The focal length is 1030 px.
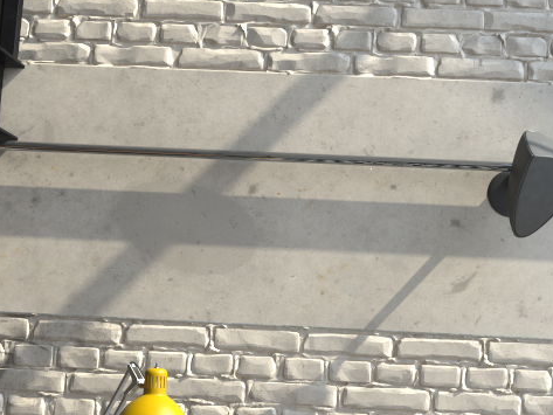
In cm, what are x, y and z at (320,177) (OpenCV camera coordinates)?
(14, -9, 315)

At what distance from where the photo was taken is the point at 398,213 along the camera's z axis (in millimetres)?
3115

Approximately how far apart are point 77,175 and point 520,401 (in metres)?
1.50

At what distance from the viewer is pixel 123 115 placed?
325 cm

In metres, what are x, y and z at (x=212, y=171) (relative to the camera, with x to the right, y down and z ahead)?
(-0.20, -0.11, 3.19)

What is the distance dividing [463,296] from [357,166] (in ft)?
1.66

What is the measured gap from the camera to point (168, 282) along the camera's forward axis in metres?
3.16

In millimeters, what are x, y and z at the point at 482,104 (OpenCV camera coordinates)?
(630, -315, 3133)

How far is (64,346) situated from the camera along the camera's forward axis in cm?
318

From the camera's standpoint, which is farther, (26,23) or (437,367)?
(26,23)

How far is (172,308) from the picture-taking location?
10.3 feet

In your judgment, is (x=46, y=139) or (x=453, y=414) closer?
(x=453, y=414)

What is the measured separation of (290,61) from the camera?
10.6 feet

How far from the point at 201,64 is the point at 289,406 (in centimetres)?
108

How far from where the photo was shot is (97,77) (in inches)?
129

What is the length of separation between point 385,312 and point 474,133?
23.9 inches

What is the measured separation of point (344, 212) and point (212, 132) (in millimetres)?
478

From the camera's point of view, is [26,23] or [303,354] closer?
[303,354]

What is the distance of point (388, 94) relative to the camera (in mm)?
3167

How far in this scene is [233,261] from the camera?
10.3 feet

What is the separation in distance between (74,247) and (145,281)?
245 millimetres
